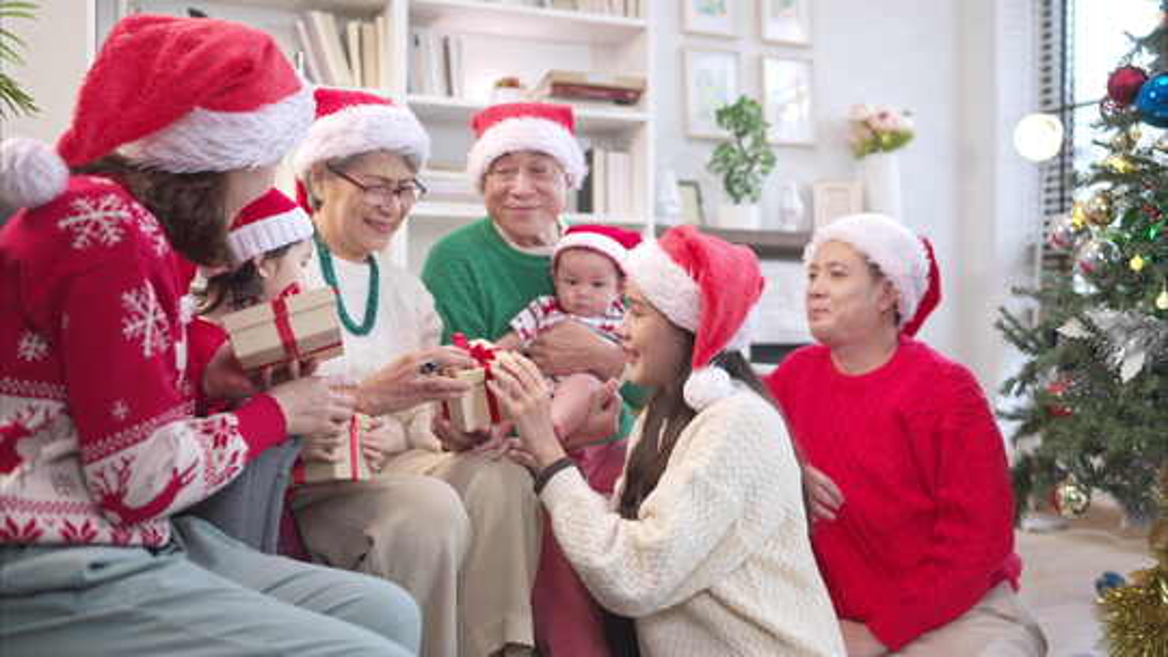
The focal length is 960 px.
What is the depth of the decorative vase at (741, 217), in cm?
452.3
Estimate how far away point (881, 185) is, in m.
4.816
